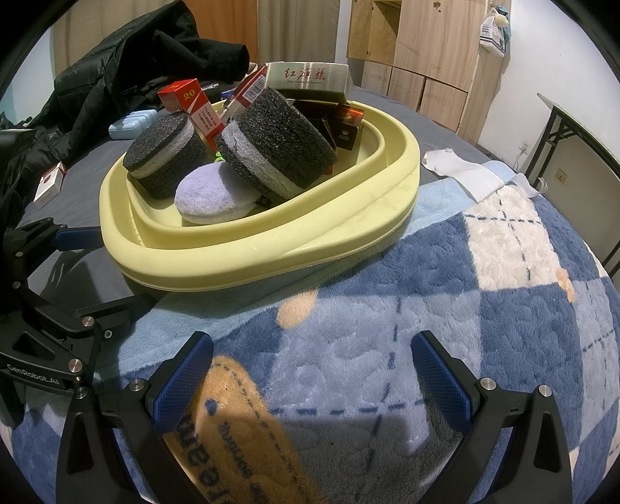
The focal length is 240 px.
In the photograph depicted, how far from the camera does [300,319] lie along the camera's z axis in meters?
0.11

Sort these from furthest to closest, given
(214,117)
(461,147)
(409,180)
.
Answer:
(461,147), (214,117), (409,180)

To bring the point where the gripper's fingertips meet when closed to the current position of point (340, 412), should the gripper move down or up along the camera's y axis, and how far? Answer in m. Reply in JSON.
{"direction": "down", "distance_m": 0.025}

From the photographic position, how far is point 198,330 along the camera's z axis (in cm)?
10.0

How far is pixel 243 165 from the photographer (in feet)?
0.39

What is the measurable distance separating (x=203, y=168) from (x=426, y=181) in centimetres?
17.7

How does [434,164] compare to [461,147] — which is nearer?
[434,164]

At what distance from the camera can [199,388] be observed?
8.9cm

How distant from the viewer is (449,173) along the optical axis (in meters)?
0.18

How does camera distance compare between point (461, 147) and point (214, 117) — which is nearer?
point (214, 117)

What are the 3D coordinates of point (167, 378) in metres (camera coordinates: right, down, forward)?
(-0.052, 0.041, 0.068)

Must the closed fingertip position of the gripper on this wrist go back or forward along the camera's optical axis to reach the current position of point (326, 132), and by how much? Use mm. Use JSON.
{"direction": "forward", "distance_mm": 51}

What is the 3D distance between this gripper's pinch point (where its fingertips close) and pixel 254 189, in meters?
0.09

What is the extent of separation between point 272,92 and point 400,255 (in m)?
0.12

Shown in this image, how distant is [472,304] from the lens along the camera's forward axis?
11.1cm

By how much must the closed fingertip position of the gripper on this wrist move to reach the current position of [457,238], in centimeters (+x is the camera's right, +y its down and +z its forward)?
(9.5, -5.4, 0.7)

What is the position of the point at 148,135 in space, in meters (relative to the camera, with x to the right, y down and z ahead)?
(-0.139, -0.110, 0.147)

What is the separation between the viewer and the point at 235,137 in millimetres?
116

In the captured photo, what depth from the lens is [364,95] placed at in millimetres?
350

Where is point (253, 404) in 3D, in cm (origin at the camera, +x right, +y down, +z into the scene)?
(-2.5, 6.0, 8.7)

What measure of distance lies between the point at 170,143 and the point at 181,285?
0.398 ft

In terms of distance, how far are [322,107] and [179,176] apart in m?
0.14

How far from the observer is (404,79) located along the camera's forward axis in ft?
4.32

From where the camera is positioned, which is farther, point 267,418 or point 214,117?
point 214,117

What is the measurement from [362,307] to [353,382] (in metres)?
0.04

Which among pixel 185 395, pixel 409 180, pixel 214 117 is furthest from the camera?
pixel 214 117
